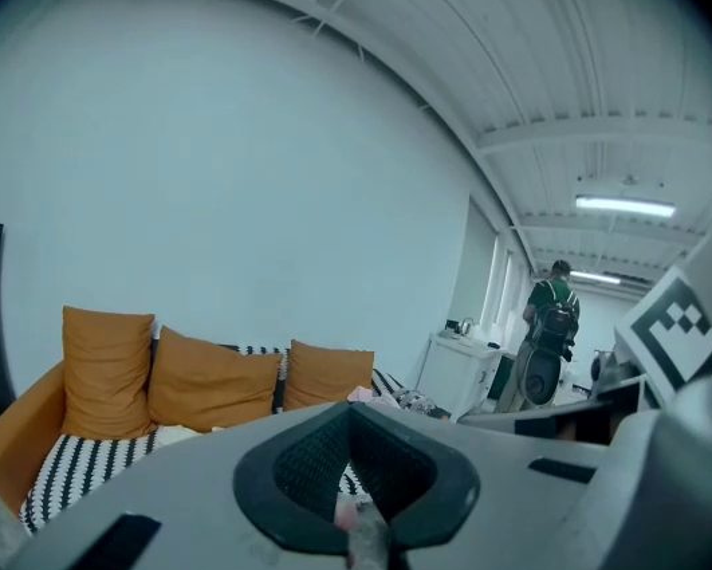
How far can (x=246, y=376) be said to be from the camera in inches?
25.46

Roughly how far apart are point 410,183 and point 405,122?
0.509 meters

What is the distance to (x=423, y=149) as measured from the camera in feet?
4.912

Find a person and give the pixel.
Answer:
(558, 319)

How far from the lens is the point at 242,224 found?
825 mm

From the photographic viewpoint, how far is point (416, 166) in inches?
57.46

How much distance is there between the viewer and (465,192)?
6.408 ft

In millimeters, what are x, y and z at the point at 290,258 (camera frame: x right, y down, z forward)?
(-324, -137, 977)

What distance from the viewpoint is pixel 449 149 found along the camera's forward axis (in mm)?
1733

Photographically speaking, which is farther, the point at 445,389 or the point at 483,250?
the point at 483,250

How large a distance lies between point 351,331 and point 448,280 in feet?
3.805

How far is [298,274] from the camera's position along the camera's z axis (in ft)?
3.311

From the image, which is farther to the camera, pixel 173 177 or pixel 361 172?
pixel 361 172

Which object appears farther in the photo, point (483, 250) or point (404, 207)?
point (483, 250)

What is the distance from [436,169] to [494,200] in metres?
1.506

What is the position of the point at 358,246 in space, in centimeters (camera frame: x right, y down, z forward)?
(1.7, -23.5, 121.5)

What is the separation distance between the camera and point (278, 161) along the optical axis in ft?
2.904

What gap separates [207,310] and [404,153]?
160.2 cm
